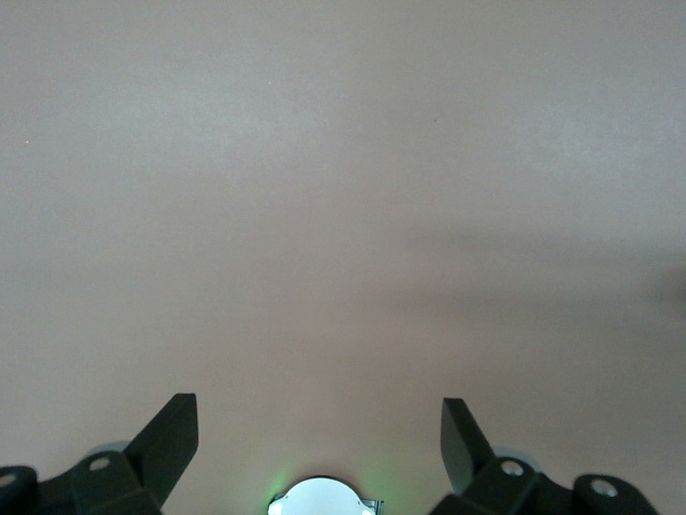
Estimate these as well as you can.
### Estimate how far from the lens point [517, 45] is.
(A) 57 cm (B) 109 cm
(A) 57 cm

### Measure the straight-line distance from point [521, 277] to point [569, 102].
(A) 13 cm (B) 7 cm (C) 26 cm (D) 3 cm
(C) 26 cm

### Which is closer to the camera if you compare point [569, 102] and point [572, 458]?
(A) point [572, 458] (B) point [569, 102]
(B) point [569, 102]

